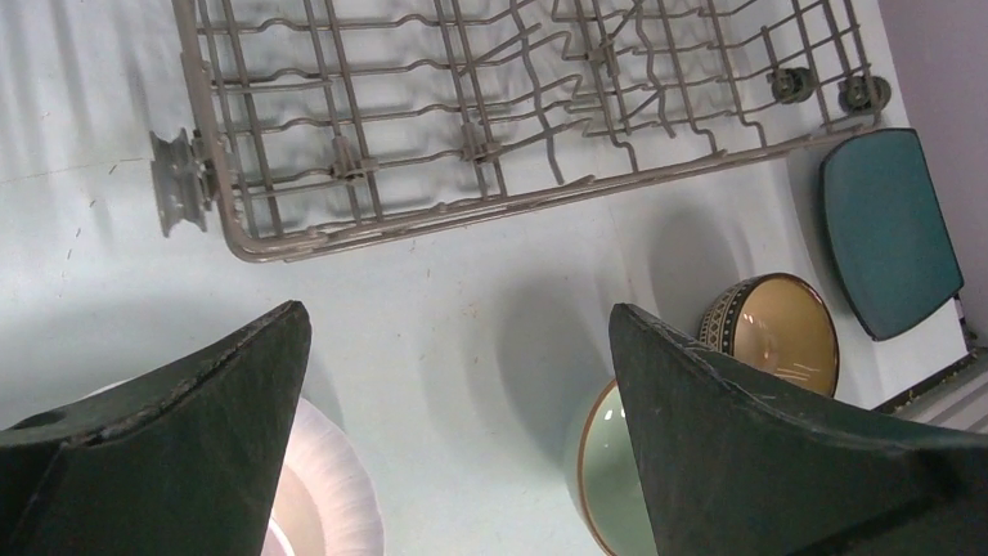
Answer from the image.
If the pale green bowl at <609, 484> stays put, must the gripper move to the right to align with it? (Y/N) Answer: Y
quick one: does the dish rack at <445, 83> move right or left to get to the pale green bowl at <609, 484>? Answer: right
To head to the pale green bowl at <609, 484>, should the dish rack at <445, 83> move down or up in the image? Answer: down
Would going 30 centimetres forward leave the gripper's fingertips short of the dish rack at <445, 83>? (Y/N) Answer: N
